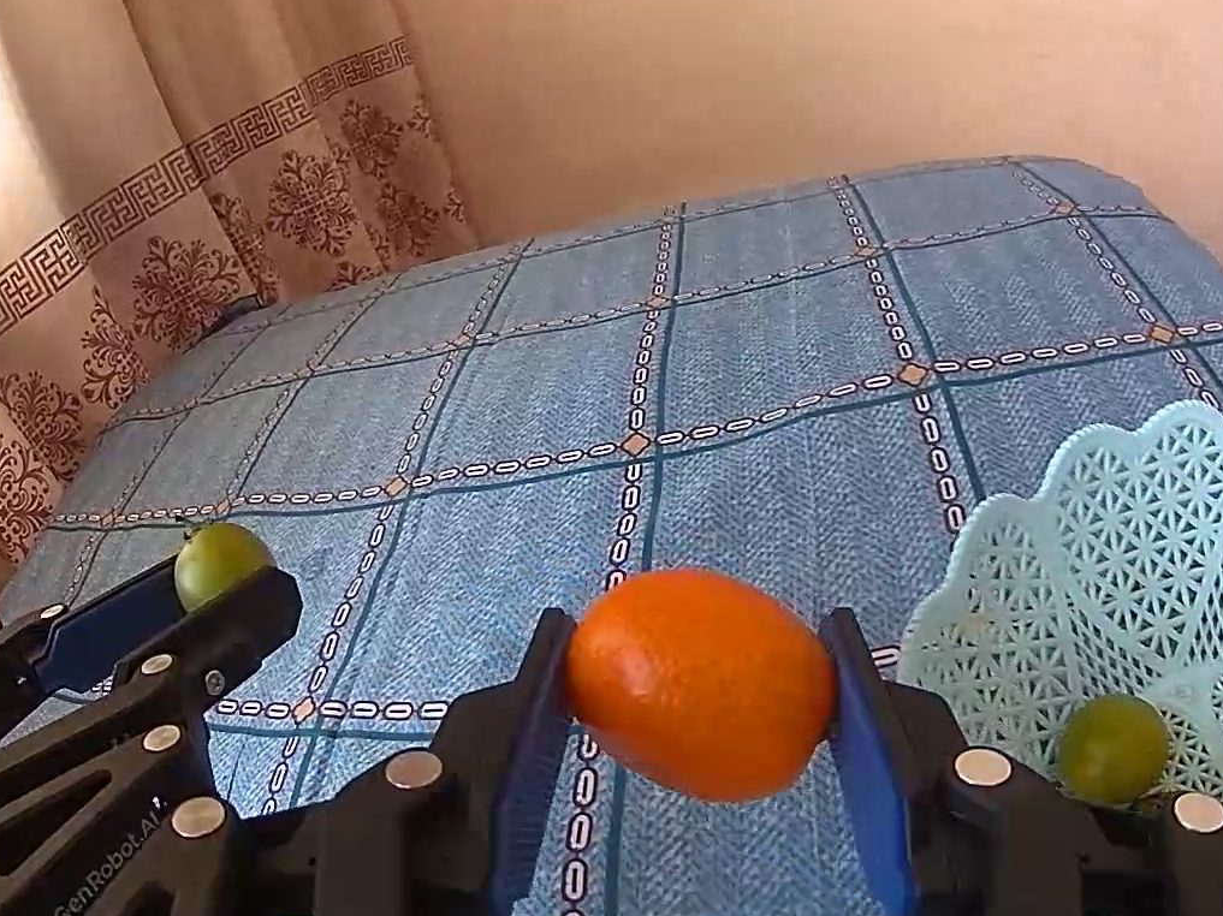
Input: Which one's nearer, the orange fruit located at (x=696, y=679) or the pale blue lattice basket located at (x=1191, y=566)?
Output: the orange fruit
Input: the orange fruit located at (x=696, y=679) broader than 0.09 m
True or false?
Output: false
